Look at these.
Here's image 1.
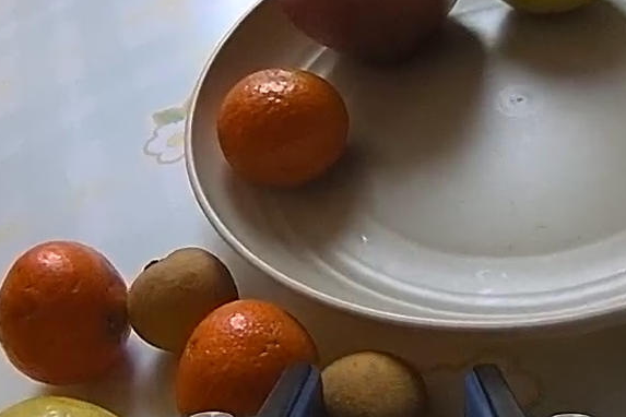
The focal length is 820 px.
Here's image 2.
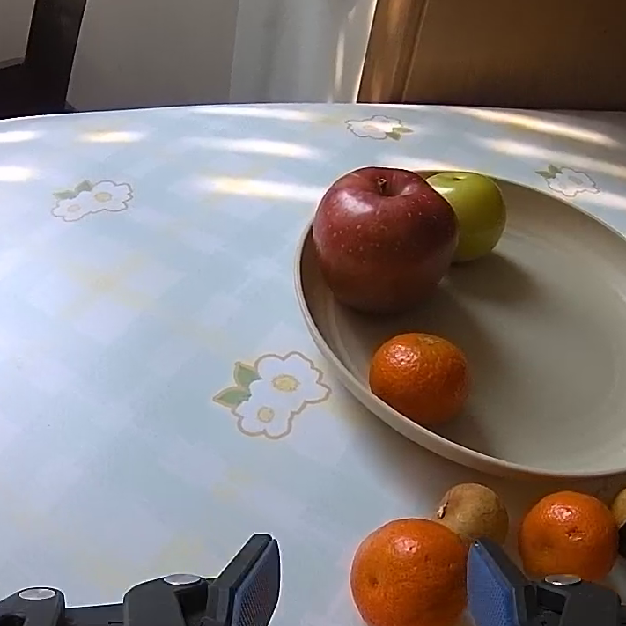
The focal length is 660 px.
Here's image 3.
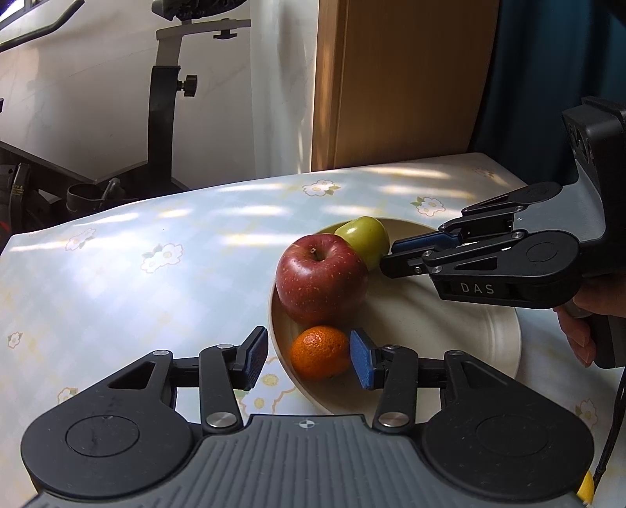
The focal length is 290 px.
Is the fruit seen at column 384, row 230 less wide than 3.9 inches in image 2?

yes

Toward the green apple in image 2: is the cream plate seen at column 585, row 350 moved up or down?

up

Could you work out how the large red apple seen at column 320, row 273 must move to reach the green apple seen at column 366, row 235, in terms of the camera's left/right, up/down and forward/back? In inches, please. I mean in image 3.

right 1.5 inches, up 1.1 inches and forward 1.9 inches

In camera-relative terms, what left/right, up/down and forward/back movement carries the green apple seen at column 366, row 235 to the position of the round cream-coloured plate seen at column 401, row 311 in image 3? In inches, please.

right 1.2 inches, down 2.4 inches and forward 0.0 inches

